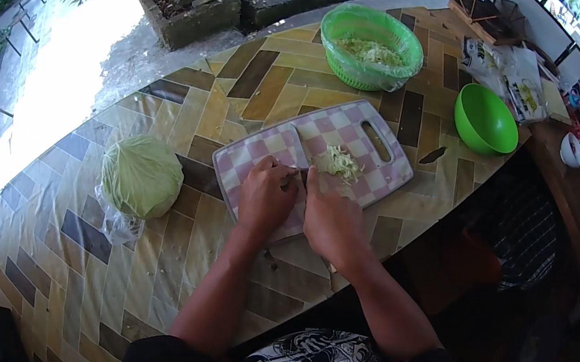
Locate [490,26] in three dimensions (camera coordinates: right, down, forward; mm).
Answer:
(837, -655, 777)

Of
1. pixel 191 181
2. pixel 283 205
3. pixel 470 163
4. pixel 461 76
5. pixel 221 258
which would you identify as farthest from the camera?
pixel 461 76

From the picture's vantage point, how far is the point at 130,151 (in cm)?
40.3

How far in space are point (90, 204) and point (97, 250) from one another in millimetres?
102

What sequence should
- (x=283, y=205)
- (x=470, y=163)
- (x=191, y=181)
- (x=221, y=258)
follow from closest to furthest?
(x=221, y=258), (x=283, y=205), (x=191, y=181), (x=470, y=163)

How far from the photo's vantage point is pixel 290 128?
53.3cm

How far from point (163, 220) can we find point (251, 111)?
0.926 feet

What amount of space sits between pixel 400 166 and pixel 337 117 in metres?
0.164

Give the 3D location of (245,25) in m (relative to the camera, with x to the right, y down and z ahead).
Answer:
(-0.411, -1.451, 2.232)

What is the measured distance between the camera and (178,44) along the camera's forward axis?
192.2 centimetres

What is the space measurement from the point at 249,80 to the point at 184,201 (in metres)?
0.304

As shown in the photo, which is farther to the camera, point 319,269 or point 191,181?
point 191,181

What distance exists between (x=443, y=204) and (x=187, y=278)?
1.708ft

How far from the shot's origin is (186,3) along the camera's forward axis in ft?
5.932

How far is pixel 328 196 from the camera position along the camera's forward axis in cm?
38.9

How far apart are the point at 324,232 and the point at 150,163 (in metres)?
0.302

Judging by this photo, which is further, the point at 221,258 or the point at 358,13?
the point at 358,13

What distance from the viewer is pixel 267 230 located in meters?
0.425

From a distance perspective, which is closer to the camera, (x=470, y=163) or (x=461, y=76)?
(x=470, y=163)

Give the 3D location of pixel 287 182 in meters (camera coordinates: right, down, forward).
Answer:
(-0.004, 0.003, 0.470)

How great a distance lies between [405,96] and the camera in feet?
1.980

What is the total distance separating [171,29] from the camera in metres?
1.765

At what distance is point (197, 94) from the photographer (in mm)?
571
